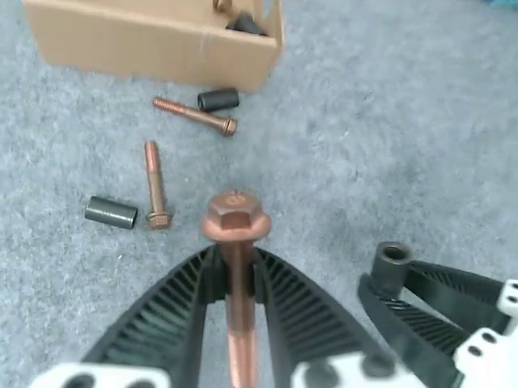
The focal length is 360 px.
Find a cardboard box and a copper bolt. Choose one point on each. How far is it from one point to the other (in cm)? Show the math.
Cardboard box: pixel (176, 40), depth ≈ 28.6 cm
Copper bolt: pixel (225, 125), depth ≈ 31.5 cm
Difference in the image plane ≈ 7.0 cm
Depth difference = 31.5 − 28.6 = 2.9 cm
Total distance = √(difference in the image plane² + depth difference²) = √(7.0² + 2.9²) = 7.6 cm
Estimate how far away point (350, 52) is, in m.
0.40
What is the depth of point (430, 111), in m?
0.41
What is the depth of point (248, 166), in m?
0.33
